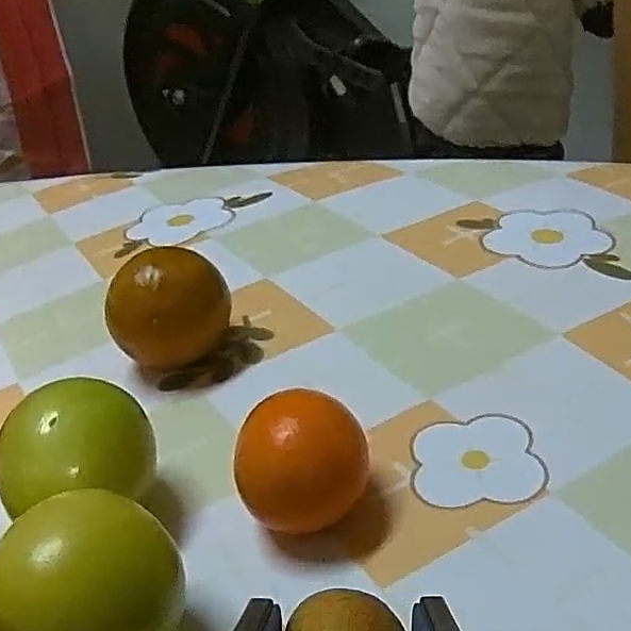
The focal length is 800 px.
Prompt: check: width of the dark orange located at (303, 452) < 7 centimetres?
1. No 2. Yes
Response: 2. Yes

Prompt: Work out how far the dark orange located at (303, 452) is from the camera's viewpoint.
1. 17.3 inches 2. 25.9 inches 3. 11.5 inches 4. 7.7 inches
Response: 4. 7.7 inches

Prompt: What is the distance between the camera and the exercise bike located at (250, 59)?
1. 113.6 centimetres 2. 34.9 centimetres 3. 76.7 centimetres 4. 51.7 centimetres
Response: 1. 113.6 centimetres

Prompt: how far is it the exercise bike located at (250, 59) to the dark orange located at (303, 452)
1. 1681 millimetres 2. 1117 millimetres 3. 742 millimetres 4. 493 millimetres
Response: 2. 1117 millimetres

